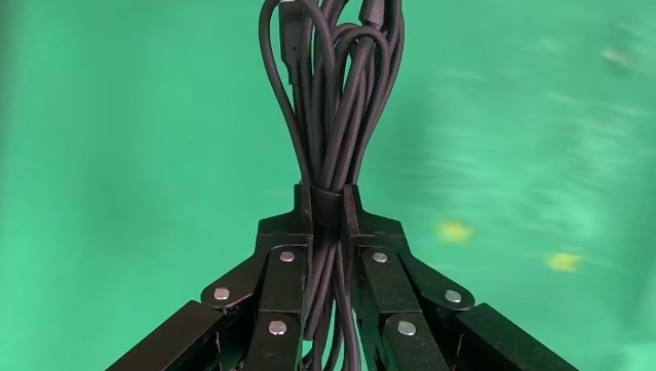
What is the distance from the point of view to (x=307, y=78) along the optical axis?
0.485 feet

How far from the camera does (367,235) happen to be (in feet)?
0.427

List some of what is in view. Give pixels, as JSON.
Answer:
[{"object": "data cable", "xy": [334, 95]}]

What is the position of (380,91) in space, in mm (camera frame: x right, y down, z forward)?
(17, -32, 150)

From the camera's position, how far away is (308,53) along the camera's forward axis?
0.146 m

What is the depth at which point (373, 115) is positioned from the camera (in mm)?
152

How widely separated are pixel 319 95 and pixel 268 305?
0.250ft

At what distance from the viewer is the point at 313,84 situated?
0.480ft

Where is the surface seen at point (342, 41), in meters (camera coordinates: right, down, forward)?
(0.004, -0.046, 0.142)

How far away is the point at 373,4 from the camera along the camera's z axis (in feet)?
0.467

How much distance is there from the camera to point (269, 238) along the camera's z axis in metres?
0.127

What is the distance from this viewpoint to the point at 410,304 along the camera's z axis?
0.100 metres

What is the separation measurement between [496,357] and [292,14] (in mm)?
114
